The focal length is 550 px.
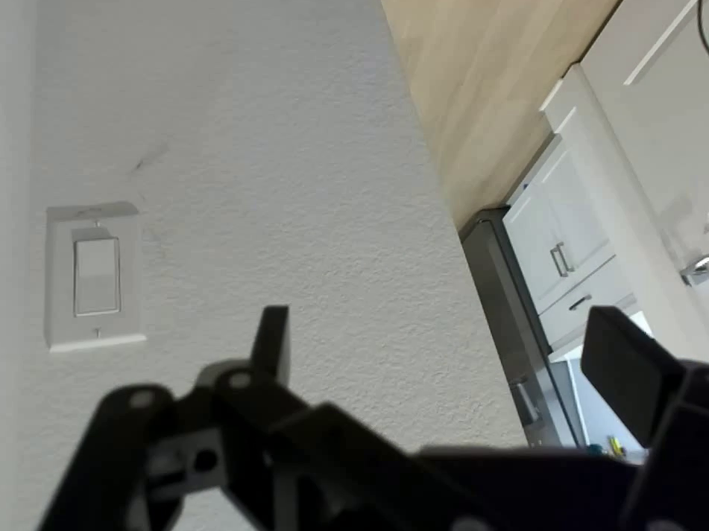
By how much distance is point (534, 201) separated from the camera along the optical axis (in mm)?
3000

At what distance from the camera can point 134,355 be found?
1.324 feet

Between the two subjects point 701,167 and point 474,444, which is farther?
point 701,167

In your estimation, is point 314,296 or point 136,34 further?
point 136,34

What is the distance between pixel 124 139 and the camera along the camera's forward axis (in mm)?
485

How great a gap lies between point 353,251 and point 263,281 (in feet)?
0.269

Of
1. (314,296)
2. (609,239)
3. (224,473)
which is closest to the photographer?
(224,473)

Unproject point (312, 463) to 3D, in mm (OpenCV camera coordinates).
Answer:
(-7, 31, 85)

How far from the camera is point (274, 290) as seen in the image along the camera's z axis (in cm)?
44.6

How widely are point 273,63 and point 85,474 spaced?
1.728ft

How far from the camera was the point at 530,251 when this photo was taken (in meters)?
3.108

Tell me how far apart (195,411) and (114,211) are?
389mm

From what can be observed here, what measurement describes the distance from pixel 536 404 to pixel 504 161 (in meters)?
1.312

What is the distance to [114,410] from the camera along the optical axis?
0.101 meters

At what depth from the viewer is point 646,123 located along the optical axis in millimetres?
1960

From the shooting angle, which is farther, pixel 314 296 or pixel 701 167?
pixel 701 167

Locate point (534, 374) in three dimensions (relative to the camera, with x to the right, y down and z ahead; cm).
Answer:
(97.3, 59.0, 301.0)

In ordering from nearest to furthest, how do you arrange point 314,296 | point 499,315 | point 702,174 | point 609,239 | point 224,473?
point 224,473, point 314,296, point 702,174, point 609,239, point 499,315

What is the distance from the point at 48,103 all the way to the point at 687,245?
1954mm

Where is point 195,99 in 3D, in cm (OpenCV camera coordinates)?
(-15.2, -15.9, 51.8)

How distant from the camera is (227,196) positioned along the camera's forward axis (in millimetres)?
479

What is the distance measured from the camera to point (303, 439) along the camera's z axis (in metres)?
0.089

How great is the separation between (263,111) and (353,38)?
0.143 metres
